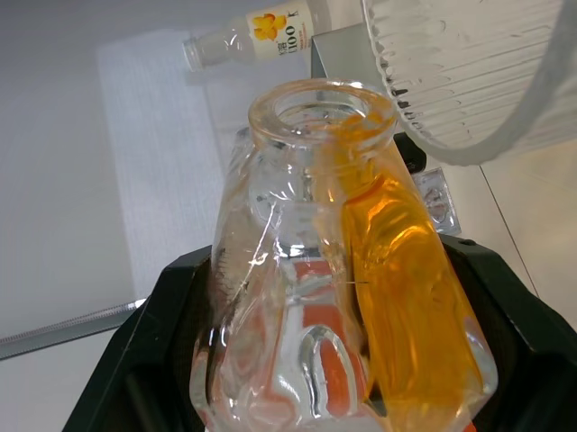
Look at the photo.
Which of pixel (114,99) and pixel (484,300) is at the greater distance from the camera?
pixel (114,99)
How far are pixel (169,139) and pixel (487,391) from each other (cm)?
67.5
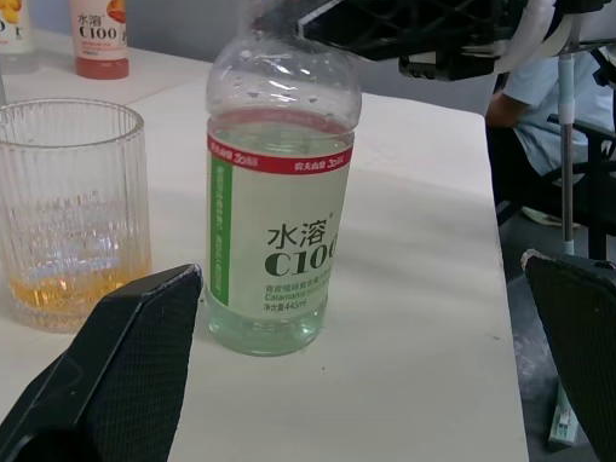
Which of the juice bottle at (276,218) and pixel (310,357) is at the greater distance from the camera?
pixel (310,357)
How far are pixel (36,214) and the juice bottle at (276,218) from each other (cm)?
9.9
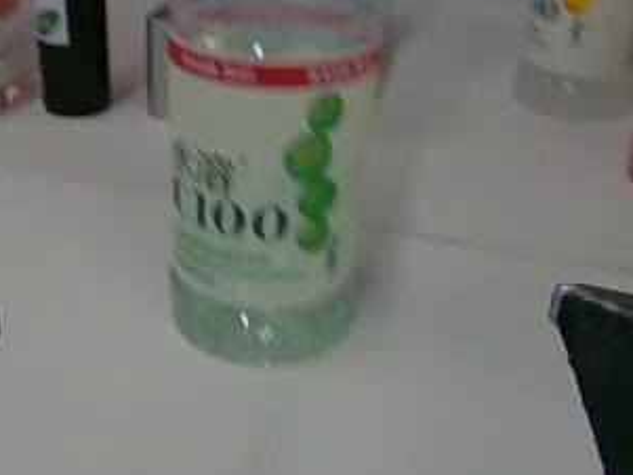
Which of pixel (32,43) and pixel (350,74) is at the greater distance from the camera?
pixel (32,43)
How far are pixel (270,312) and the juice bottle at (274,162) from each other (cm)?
5.2
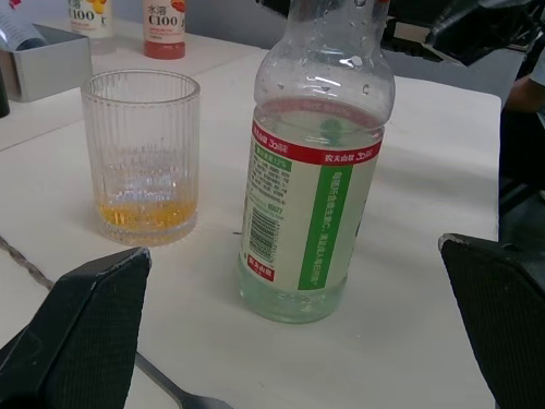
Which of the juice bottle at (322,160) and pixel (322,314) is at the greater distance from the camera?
pixel (322,314)
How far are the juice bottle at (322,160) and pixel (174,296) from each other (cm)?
11.6
